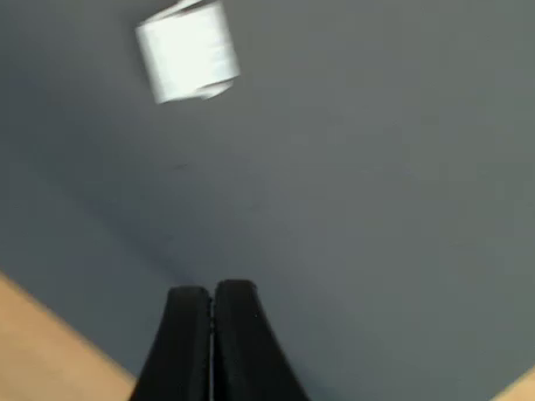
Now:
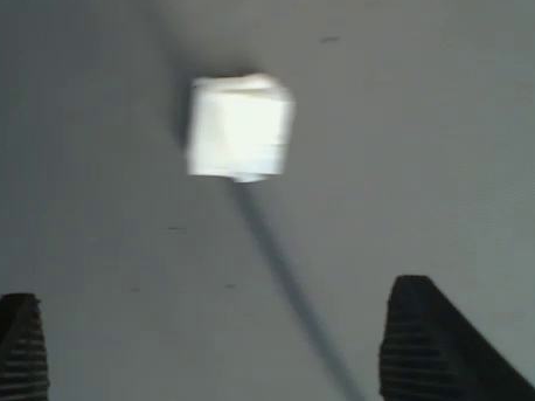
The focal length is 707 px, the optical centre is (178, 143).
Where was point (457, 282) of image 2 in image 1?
[469, 136]
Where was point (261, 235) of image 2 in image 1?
[255, 145]
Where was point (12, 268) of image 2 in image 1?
[55, 237]
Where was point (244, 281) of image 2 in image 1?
[259, 193]
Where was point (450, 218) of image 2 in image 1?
[428, 73]
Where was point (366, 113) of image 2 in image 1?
[299, 0]
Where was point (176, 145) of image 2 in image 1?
[147, 84]
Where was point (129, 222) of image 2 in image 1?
[135, 167]
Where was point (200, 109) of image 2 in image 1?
[146, 41]
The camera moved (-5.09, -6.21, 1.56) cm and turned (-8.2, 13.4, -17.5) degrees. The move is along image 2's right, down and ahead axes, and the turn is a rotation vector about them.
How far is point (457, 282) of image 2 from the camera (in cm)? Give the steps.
Match in image 1: (469, 136)
Lens distortion: small
Without the rotation = (469, 136) rotated by (8.2, -13.4, 17.5) degrees = (297, 98)
Parallax in y = 98 − 282 = -184 px
Pixels from centre = 98 − 143 = -45 px
Depth = (focal length × move down − pixels from centre × move ahead) ÷ parallax = (707 × (-6.21) − (-45) × 1.56) ÷ (-184) = (-4390.47 − (-70.2)) ÷ (-184) = -4320.27 ÷ (-184) = 23.5 cm
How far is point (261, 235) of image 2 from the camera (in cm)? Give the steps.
Match in image 1: (255, 145)
Lens distortion: small
Without the rotation = (255, 145) rotated by (8.2, -13.4, 17.5) degrees = (103, 42)
Parallax in y = 42 − 235 = -193 px
Pixels from centre = 42 − 143 = -101 px
Depth = (focal length × move down − pixels from centre × move ahead) ÷ parallax = (707 × (-6.21) − (-101) × 1.56) ÷ (-193) = (-4390.47 − (-157.56)) ÷ (-193) = -4232.91 ÷ (-193) = 21.9 cm
